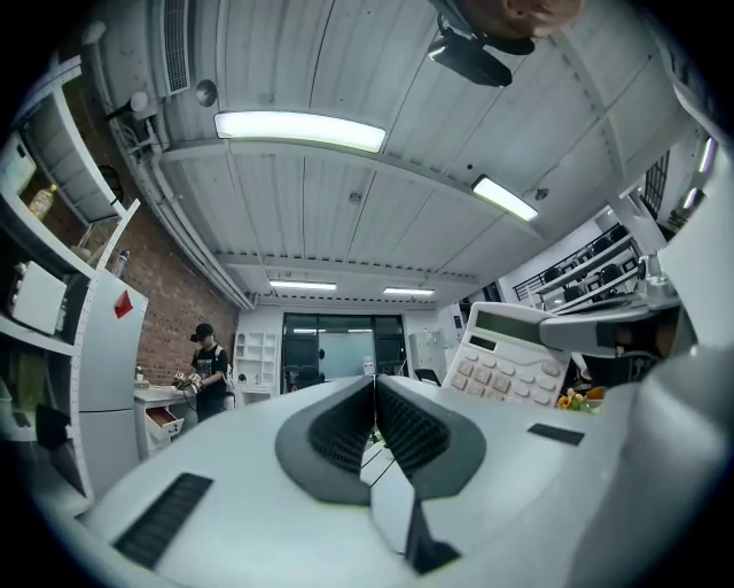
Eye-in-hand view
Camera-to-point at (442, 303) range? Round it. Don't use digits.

five hundred four centimetres

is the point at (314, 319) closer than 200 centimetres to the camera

no

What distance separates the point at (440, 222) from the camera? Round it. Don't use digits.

two hundred twenty-nine centimetres

